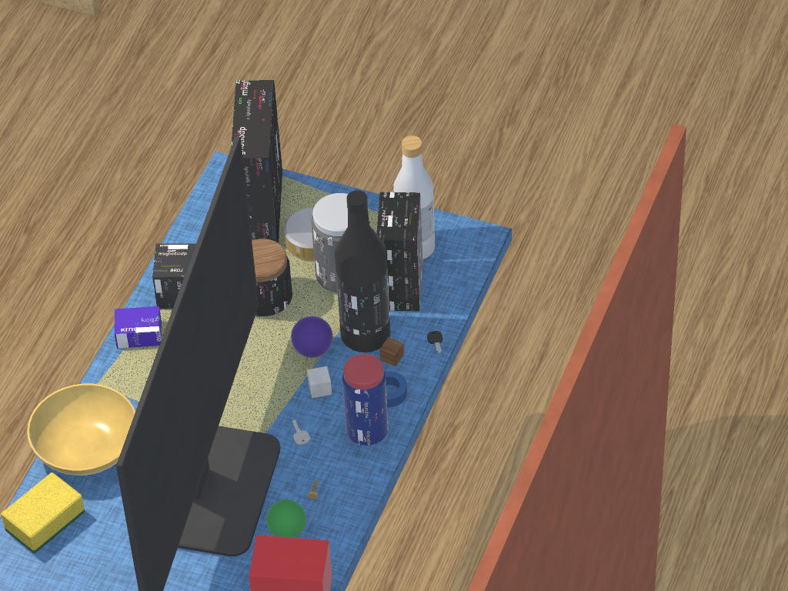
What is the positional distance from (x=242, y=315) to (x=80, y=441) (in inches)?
11.99

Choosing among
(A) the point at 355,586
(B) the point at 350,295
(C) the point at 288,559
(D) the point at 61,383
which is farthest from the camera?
(D) the point at 61,383

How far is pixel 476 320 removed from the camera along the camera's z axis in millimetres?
5405

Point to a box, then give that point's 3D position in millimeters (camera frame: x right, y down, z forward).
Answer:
[290,564], at (-142, 370, 3774)

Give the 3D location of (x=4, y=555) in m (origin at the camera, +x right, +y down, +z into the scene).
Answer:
(-0.555, 0.371, 3.909)

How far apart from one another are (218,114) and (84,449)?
1880 mm

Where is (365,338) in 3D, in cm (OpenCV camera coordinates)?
(-4.3, 6.4, 410.7)

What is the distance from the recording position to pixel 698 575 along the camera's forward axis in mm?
4992

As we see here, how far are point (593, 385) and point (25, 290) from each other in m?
1.960

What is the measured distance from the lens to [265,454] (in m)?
4.000

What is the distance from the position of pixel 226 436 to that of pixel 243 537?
0.185 meters

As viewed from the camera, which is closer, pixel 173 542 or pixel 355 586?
pixel 173 542

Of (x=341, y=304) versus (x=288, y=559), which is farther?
(x=341, y=304)

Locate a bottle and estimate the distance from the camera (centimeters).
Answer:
[362,280], 400.8 centimeters

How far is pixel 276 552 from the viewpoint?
3788mm

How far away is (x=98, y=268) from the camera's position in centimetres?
552.7

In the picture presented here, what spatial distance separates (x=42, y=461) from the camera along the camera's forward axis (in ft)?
12.999

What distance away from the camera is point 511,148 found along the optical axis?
5707 millimetres

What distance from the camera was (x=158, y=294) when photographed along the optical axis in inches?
164.37
